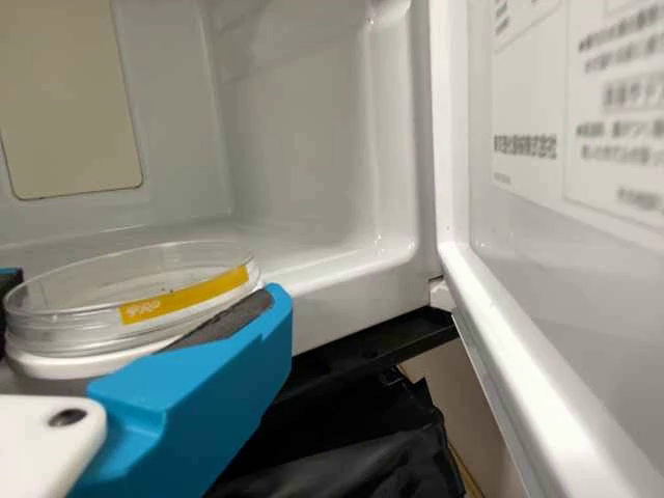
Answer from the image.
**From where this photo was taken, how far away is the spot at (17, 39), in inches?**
13.4 in

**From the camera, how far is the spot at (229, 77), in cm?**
40.7 cm

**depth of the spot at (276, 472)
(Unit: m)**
0.209 m

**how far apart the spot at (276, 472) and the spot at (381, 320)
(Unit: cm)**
8.7 cm

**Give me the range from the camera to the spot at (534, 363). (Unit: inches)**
4.7 in

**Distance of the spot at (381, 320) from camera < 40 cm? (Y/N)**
Y

